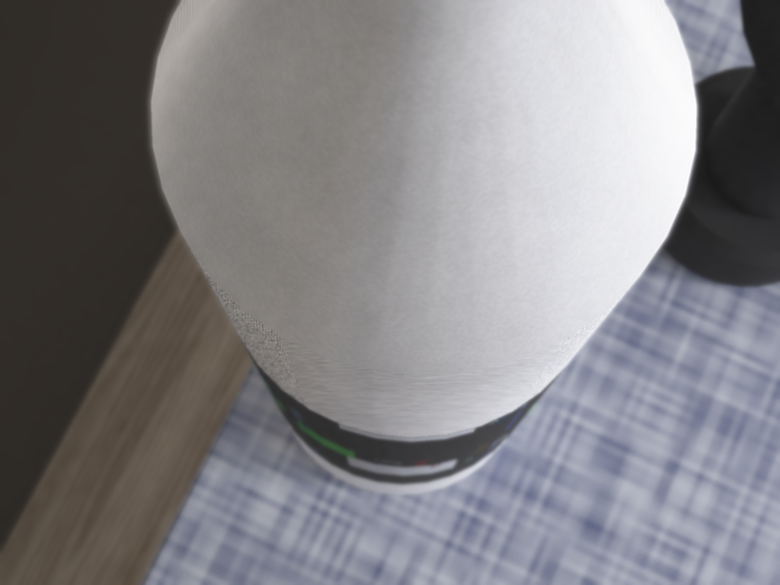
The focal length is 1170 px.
How far away does the spot at column 111, row 373 sit from the point where this was shot (centimetres)? No need to be exact. Digits only.
103
Along the viewing direction, how far away is the spot at column 500, row 38 (centimetres)? No need to be exact. Digits only.
13
At what distance from the camera does the spot at column 429, row 114 appear (centimetres)? No need to be exact. Digits only.
14
Please determine how far apart the spot at column 159, row 391 and the spot at column 429, row 114 are. (Unit: centimetres) No need to be exact. Digits only.
91
Q: distance between the spot at column 500, row 38 and the spot at column 111, row 373 (centimetres)? No need to be exact. Digits only.
94
Can you tell how far the spot at column 31, row 35 is from the camera (centimetres)? No need to be exact. Digits only.
65
Ranking the spot at column 507, row 126 and the spot at column 159, row 391 by distance from the camera, which comes out farther?
spot at column 159, row 391
I need the actual distance from the spot at column 507, row 126 to the spot at column 70, row 513, not the on-screen one. (Unit: centimetres) No need to be exact. Digits only.
92
